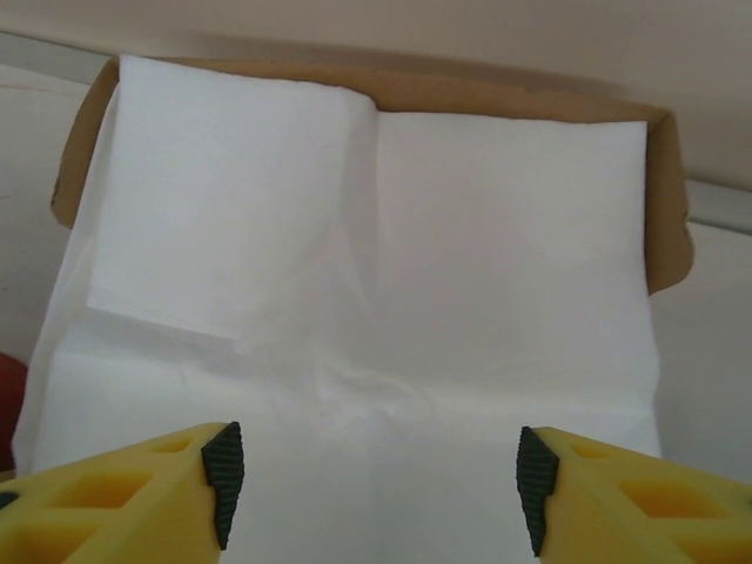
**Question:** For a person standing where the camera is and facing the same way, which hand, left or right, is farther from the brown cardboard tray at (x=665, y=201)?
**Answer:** left

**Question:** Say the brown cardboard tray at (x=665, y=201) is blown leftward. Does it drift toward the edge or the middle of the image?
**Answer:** the middle

